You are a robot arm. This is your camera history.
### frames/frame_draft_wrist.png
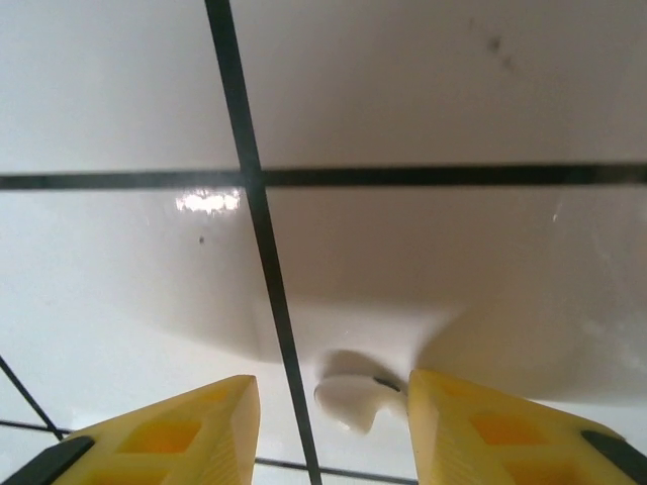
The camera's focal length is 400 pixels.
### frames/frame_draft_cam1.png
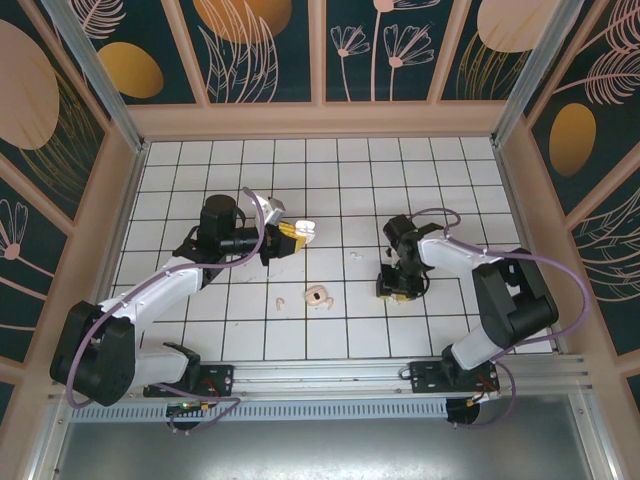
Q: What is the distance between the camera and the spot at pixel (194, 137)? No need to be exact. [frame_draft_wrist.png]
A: About 7 cm
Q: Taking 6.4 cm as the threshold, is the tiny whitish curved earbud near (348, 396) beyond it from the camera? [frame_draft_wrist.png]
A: Yes
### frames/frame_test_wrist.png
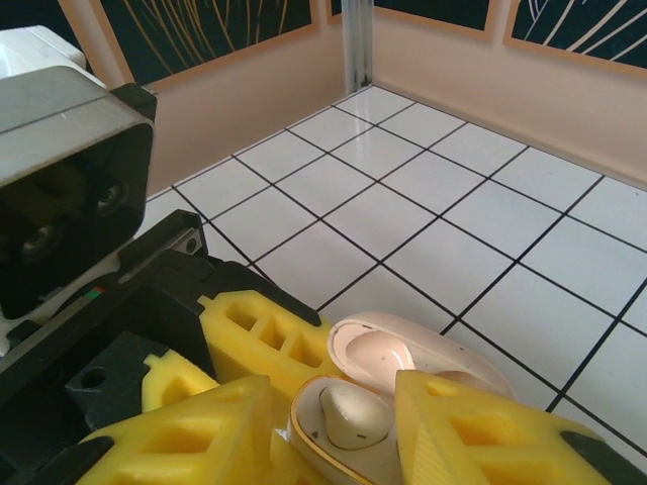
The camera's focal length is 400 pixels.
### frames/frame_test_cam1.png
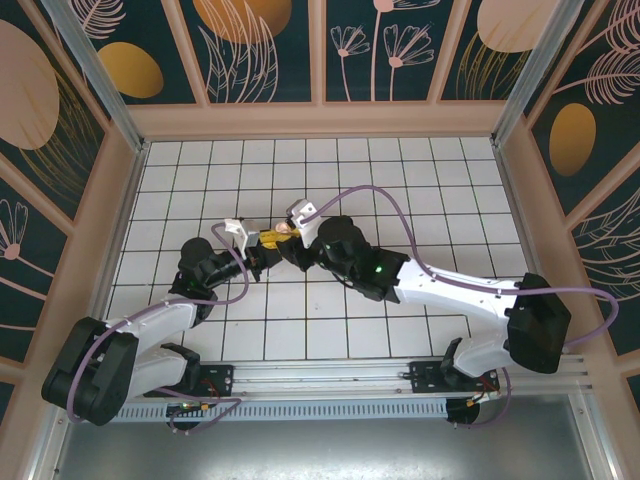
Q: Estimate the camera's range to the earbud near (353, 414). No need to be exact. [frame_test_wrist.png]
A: About 10 cm
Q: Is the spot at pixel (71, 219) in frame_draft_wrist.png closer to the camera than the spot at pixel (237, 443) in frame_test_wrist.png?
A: No
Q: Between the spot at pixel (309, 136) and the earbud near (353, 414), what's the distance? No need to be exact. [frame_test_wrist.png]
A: About 56 cm
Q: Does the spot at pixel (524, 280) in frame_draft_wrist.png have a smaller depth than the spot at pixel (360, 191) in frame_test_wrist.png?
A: Yes
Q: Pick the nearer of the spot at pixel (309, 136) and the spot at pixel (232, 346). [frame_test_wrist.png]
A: The spot at pixel (232, 346)
